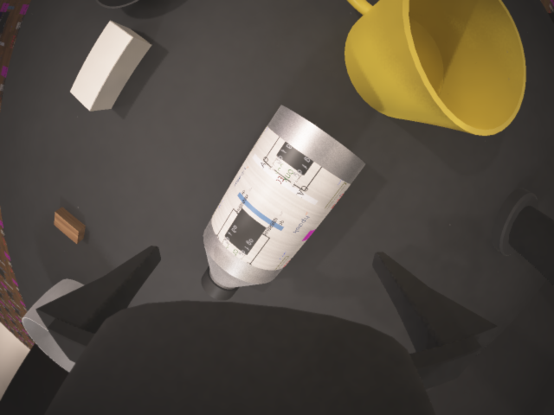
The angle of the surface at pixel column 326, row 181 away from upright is 73 deg.
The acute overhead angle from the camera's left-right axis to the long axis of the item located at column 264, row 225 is 57 deg.
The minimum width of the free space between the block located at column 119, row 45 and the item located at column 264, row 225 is 0.11 meters.
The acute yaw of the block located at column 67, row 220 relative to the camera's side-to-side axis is 35 deg.
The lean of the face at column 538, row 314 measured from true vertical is 0 deg.
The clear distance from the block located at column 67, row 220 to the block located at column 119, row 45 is 0.13 meters.
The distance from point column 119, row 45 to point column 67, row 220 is 0.19 meters.
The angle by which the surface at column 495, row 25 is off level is 90 deg.
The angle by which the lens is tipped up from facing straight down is 24 deg.
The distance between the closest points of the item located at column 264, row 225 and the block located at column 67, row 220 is 0.15 meters.
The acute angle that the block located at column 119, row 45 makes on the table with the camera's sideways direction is 47 deg.
